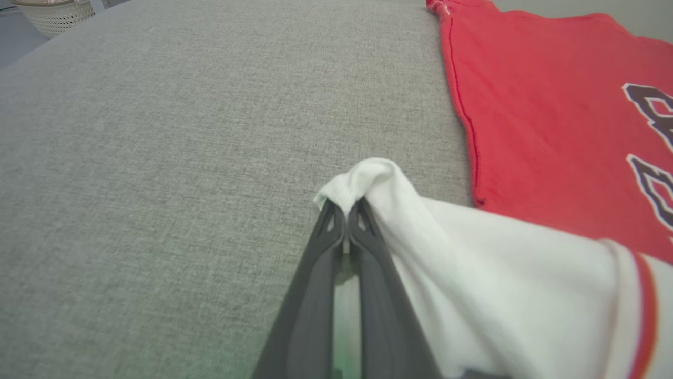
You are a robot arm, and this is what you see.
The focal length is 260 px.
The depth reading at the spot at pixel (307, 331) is 0.056 meters.
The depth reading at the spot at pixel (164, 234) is 0.103 meters.
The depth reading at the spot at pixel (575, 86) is 0.166 meters.
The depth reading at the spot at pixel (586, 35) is 0.232 meters.
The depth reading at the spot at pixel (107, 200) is 0.112 meters.
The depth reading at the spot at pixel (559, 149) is 0.130 meters.
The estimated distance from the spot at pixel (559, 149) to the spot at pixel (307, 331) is 0.154 meters.
